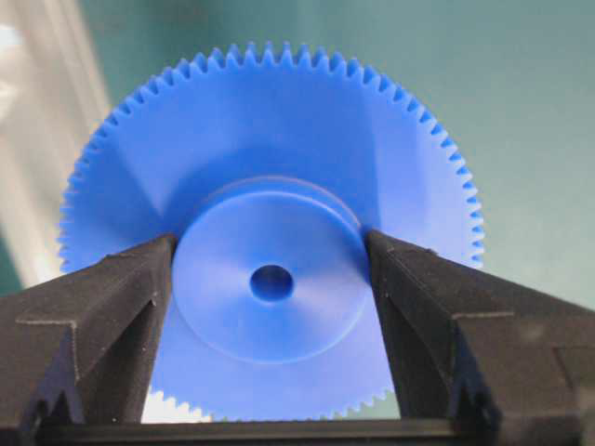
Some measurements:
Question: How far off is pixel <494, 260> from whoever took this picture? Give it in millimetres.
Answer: approx. 304 mm

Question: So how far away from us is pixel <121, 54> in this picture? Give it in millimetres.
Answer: approx. 280 mm

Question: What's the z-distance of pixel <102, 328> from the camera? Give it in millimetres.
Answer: approx. 108 mm

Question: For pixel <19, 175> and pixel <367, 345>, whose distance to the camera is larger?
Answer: pixel <19, 175>

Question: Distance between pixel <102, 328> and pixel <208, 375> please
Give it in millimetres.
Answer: approx. 79 mm

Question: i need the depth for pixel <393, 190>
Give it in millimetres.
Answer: approx. 166 mm

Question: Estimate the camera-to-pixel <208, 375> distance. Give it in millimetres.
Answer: approx. 181 mm

